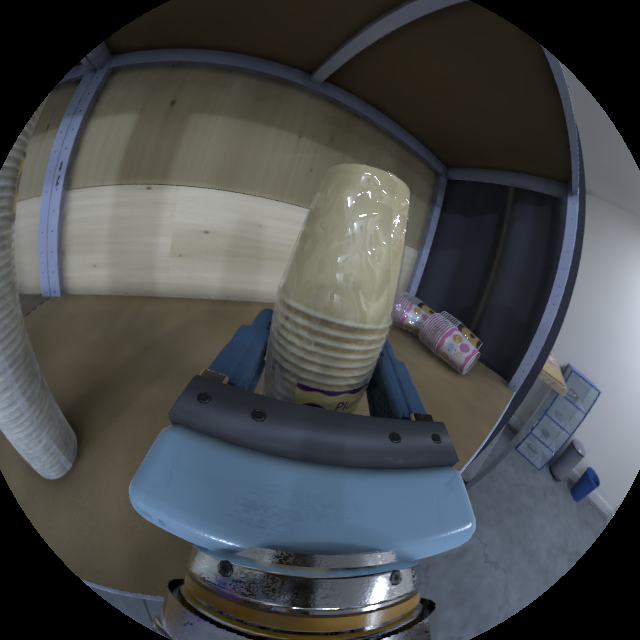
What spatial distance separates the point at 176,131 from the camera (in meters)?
0.255

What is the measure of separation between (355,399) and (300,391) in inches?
1.34

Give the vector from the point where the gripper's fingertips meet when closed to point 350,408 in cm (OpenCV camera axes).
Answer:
(1.7, 3.9, -3.4)

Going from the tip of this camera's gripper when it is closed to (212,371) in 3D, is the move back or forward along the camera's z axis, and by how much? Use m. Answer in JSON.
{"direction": "back", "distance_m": 0.077}

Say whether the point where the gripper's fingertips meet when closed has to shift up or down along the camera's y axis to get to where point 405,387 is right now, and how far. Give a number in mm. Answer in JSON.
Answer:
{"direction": "down", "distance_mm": 20}

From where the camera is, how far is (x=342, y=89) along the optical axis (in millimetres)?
323

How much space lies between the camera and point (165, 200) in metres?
0.325

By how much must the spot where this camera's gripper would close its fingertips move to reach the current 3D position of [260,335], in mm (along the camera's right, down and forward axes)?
(-34, -6, -41)

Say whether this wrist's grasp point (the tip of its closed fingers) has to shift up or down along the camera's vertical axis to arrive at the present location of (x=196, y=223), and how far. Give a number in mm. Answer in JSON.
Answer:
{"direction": "up", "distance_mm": 229}

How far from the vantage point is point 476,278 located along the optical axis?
62.4cm

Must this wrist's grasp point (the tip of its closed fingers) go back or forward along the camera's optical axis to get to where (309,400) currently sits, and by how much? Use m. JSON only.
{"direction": "back", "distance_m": 0.046}

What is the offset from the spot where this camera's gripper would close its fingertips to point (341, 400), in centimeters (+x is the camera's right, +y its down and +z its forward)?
(1.0, 3.0, -4.3)

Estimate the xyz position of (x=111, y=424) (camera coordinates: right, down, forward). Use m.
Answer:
(-0.209, 0.105, 0.120)

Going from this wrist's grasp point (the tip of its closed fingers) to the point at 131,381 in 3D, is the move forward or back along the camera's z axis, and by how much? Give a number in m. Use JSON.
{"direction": "forward", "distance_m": 0.027}

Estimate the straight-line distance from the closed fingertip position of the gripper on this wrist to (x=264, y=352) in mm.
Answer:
44

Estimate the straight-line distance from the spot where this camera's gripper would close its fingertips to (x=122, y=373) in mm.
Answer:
261

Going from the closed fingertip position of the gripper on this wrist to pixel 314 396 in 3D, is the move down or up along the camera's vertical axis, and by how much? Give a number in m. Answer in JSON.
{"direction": "down", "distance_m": 0.026}

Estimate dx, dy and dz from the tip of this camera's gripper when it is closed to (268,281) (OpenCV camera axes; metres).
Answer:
(-0.134, -0.113, 0.376)
